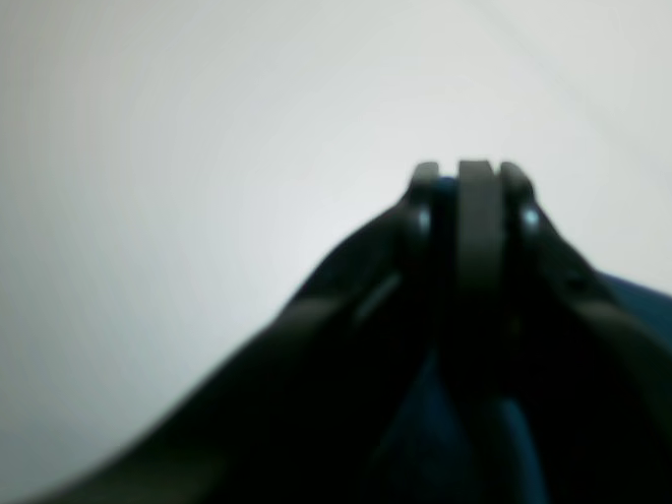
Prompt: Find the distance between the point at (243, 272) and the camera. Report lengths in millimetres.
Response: The depth is 233 millimetres.

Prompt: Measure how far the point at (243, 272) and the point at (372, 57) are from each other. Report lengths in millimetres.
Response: 137 millimetres or so.

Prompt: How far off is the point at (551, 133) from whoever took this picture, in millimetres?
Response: It's 273 millimetres away.

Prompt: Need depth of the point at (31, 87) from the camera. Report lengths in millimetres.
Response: It's about 272 millimetres away.

